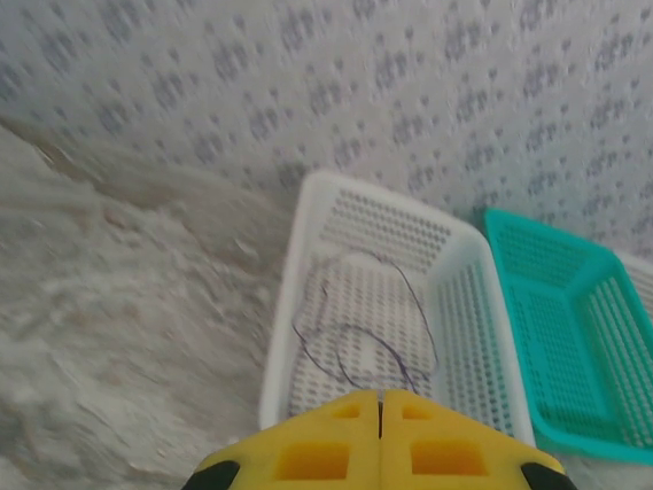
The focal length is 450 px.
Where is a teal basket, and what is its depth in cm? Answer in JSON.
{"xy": [605, 395], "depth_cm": 65.0}
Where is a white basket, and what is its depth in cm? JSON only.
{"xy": [348, 218], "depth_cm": 58.9}
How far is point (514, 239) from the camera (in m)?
0.708
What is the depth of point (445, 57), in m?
0.525
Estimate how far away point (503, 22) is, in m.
0.498
